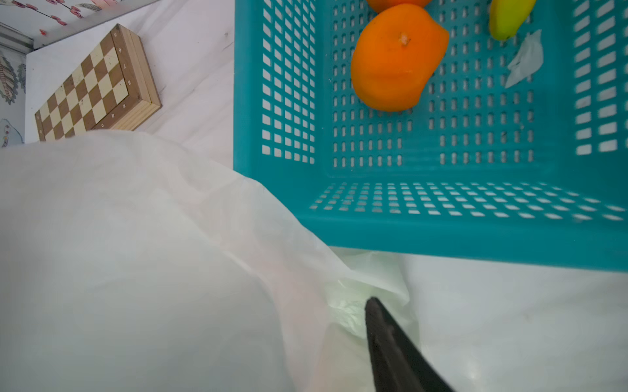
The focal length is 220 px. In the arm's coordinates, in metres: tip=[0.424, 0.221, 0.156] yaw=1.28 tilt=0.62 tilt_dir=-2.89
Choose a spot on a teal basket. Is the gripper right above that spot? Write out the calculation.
Teal basket: pixel (282, 101)
Where the gripper would land: (350, 244)
Error right in the picture: about -0.044 m
Error up in the picture: about 0.119 m
Picture right, in the arm's axes = (cos(yaw), sin(yaw)) = (cos(1.28), sin(1.28)) = (0.287, 0.958)
Picture up, in the arm's axes = (-sin(yaw), cos(yaw)) = (-0.958, 0.287)
Move = error right * picture right + error up * picture up = -0.044 * (0.287, 0.958) + 0.119 * (-0.958, 0.287) = (-0.127, -0.008) m
Target = tip + move = (0.424, 0.221) + (-0.127, -0.008) = (0.297, 0.213) m
Distance to move = sqrt((-0.127)^2 + (-0.008)^2) = 0.127 m
Lined up (within 0.02 m)? 0.127 >= 0.02, so no
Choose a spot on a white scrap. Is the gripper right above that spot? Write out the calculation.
White scrap: pixel (525, 59)
Where the gripper would land: (350, 244)
Error right in the picture: about 0.142 m
Error up in the picture: about 0.148 m
Picture right, in the arm's axes = (cos(yaw), sin(yaw)) = (cos(1.28), sin(1.28)) = (0.287, 0.958)
Picture up, in the arm's axes = (-sin(yaw), cos(yaw)) = (-0.958, 0.287)
Move = error right * picture right + error up * picture up = 0.142 * (0.287, 0.958) + 0.148 * (-0.958, 0.287) = (-0.101, 0.179) m
Target = tip + move = (0.424, 0.221) + (-0.101, 0.179) = (0.323, 0.400) m
Distance to move = sqrt((-0.101)^2 + 0.179^2) = 0.206 m
Lined up (within 0.02 m)? 0.206 >= 0.02, so no
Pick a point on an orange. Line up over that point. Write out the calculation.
Orange: pixel (397, 57)
Where the gripper would land: (350, 244)
Error right in the picture: about 0.046 m
Error up in the picture: about 0.144 m
Picture right, in the arm's axes = (cos(yaw), sin(yaw)) = (cos(1.28), sin(1.28)) = (0.287, 0.958)
Picture up, in the arm's axes = (-sin(yaw), cos(yaw)) = (-0.958, 0.287)
Move = error right * picture right + error up * picture up = 0.046 * (0.287, 0.958) + 0.144 * (-0.958, 0.287) = (-0.125, 0.085) m
Target = tip + move = (0.424, 0.221) + (-0.125, 0.085) = (0.299, 0.306) m
Distance to move = sqrt((-0.125)^2 + 0.085^2) = 0.151 m
Already lined up (within 0.02 m)? 0.151 >= 0.02, so no
